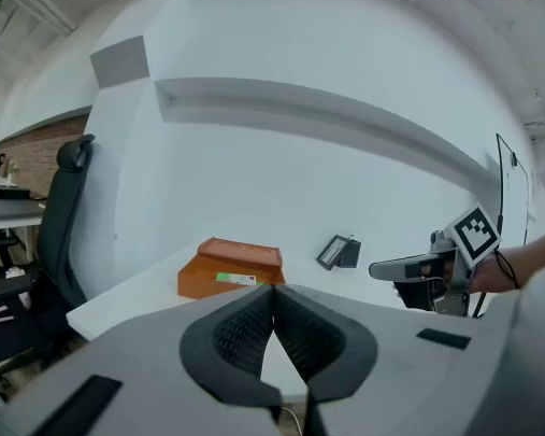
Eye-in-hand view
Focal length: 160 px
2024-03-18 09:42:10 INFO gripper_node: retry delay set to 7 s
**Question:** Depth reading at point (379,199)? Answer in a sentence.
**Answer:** Point (379,199) sits 0.776 m from the camera.

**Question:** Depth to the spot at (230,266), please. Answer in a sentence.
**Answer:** The spot at (230,266) appears at a camera distance of 0.474 m.

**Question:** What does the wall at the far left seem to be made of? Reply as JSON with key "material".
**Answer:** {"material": "brick"}

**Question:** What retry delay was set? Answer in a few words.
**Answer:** 7 s

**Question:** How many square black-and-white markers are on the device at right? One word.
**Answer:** One

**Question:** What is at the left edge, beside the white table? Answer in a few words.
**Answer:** a black office chair

